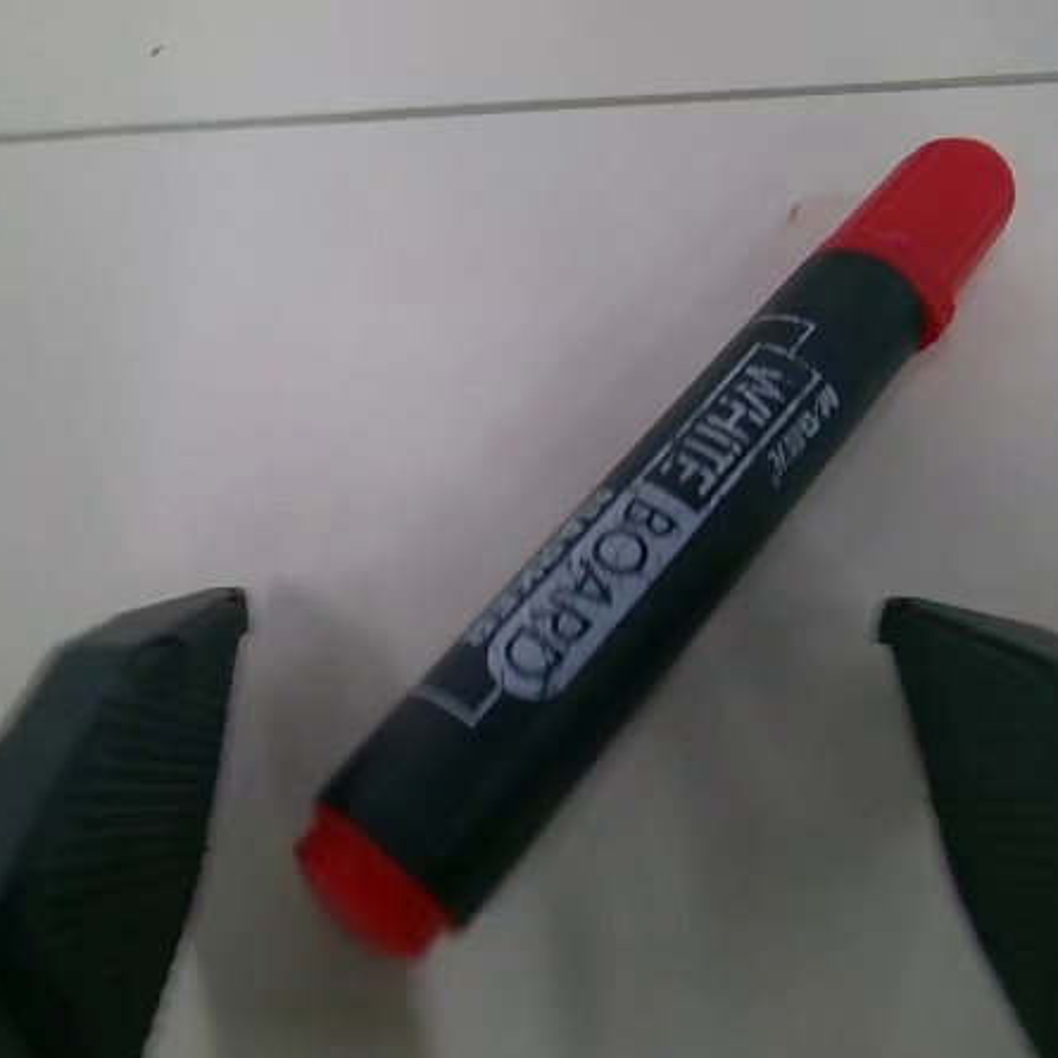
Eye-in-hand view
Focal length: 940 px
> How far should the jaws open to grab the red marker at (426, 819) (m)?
Something like 0.017 m.
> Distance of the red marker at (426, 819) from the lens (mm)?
Somewhere near 84 mm.
